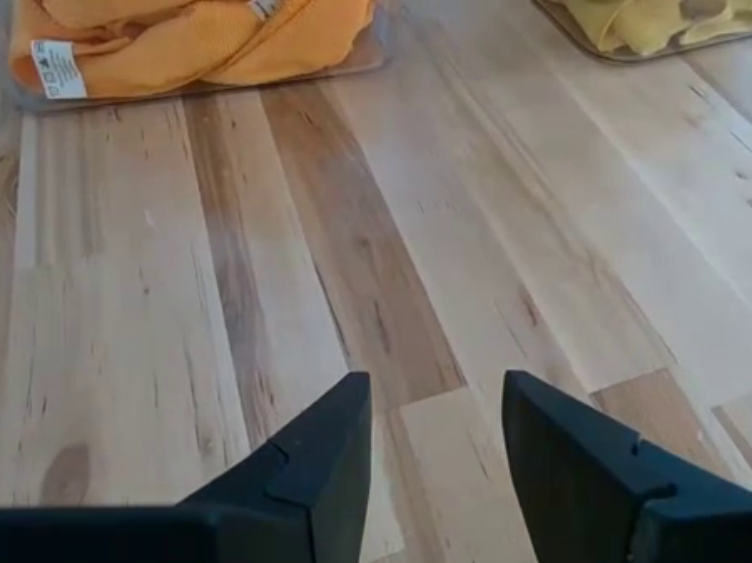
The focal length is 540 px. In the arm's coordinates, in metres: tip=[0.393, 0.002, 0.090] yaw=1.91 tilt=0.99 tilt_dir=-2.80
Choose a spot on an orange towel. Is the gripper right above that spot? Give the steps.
Orange towel: at (154, 44)
Going straight down, the gripper lands at: (427, 523)
Error right in the image ≈ -0.142 m
Error up in the image ≈ 0.236 m
Image right, in the arm's axes = (cos(yaw), sin(yaw)) = (cos(1.91), sin(1.91)) = (-0.333, 0.943)
Image up, in the arm's axes = (-sin(yaw), cos(yaw)) = (-0.943, -0.333)
Move = error right · image right + error up · image up = -0.142 · (-0.333, 0.943) + 0.236 · (-0.943, -0.333) = (-0.175, -0.212) m
Goal = tip + move = (0.393, 0.002) + (-0.175, -0.212) = (0.218, -0.210) m
Distance to move = √((-0.175)² + (-0.212)²) = 0.275 m
Lined up (within 0.02 m)? 0.275 ≥ 0.02, so no
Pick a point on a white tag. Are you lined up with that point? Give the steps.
White tag: at (54, 57)
Going straight down, the gripper lands at: (427, 523)
Error right in the image ≈ -0.195 m
Error up in the image ≈ 0.227 m
Image right, in the arm's axes = (cos(yaw), sin(yaw)) = (cos(1.91), sin(1.91)) = (-0.333, 0.943)
Image up, in the arm's axes = (-sin(yaw), cos(yaw)) = (-0.943, -0.333)
Move = error right · image right + error up · image up = -0.195 · (-0.333, 0.943) + 0.227 · (-0.943, -0.333) = (-0.149, -0.259) m
Goal = tip + move = (0.393, 0.002) + (-0.149, -0.259) = (0.244, -0.257) m
Distance to move = √((-0.149)² + (-0.259)²) = 0.299 m
Lined up (within 0.02 m)? 0.299 ≥ 0.02, so no
